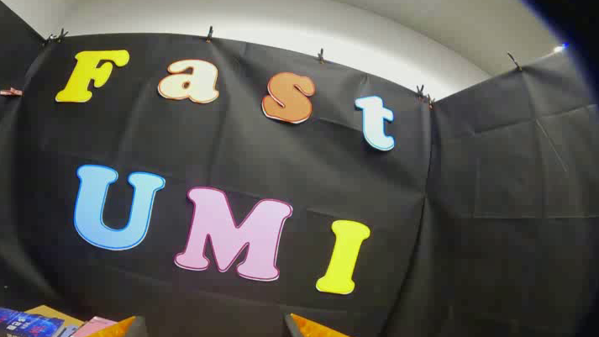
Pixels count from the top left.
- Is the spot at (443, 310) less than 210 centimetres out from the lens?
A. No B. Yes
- B
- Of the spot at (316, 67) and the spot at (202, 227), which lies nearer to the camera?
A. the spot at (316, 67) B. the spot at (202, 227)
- B
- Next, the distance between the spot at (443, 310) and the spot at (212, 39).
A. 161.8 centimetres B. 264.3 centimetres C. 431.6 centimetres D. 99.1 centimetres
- A
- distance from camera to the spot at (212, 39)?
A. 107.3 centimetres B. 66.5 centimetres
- A
